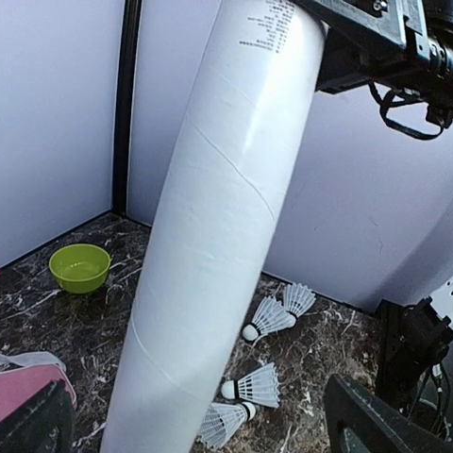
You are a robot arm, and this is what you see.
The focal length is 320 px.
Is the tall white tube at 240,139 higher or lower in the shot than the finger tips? The tall white tube at 240,139 is higher in the shot.
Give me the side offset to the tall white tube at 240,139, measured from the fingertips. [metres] Looks like 0.02 metres to the right.
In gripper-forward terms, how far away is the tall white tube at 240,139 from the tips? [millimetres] 85 millimetres ahead.
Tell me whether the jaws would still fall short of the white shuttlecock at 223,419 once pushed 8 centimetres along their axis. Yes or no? yes
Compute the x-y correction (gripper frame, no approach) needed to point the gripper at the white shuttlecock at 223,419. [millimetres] To center the white shuttlecock at 223,419 on the tool axis, the gripper moves 34 millimetres to the right and 269 millimetres down.
